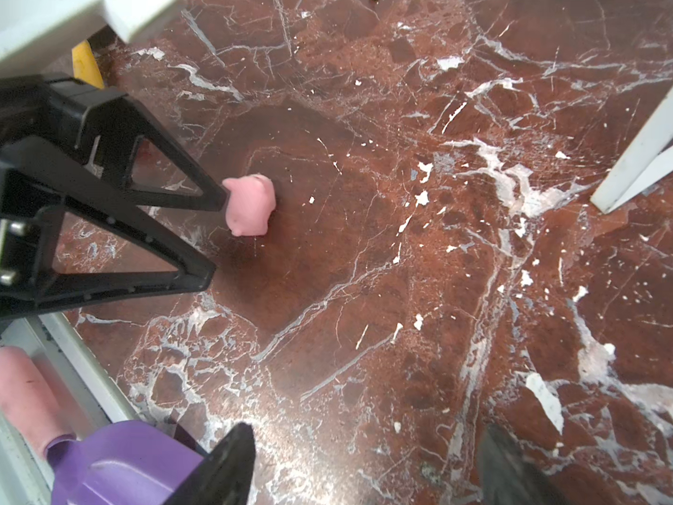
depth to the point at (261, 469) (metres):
0.184
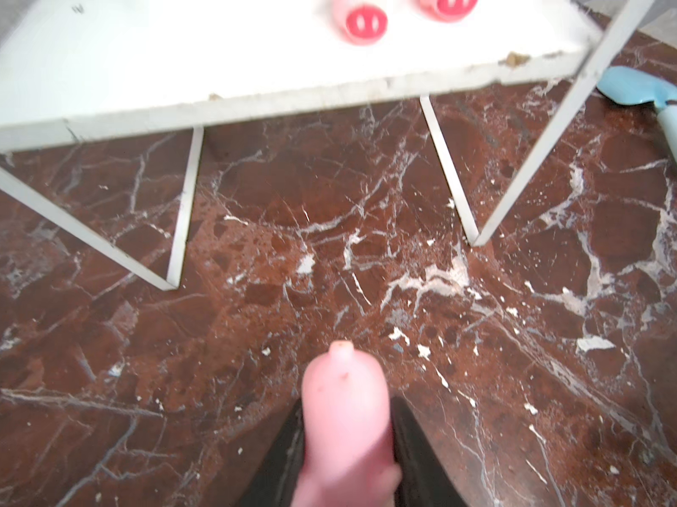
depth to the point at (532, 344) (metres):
0.219
